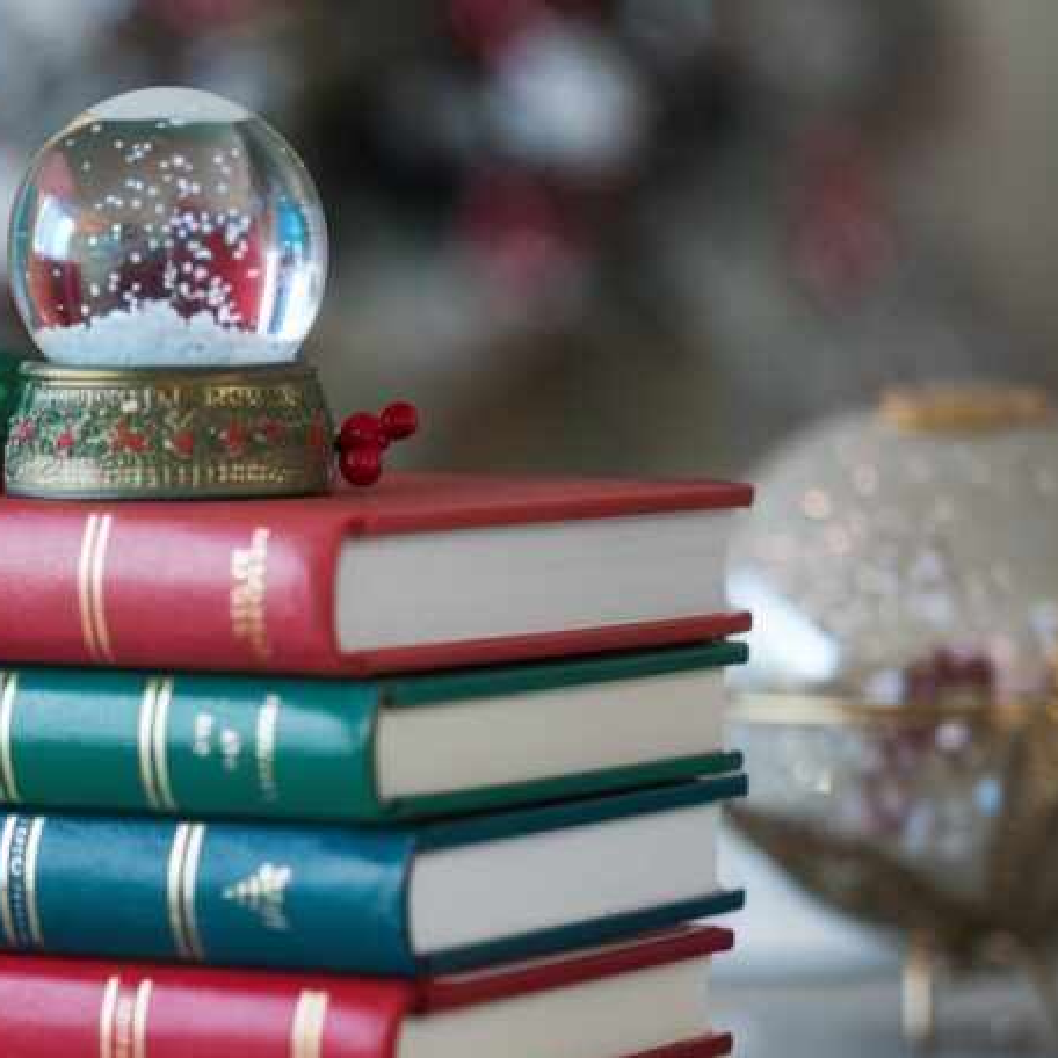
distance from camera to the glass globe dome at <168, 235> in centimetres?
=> 98.3
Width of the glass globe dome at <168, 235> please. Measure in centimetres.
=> 6.2
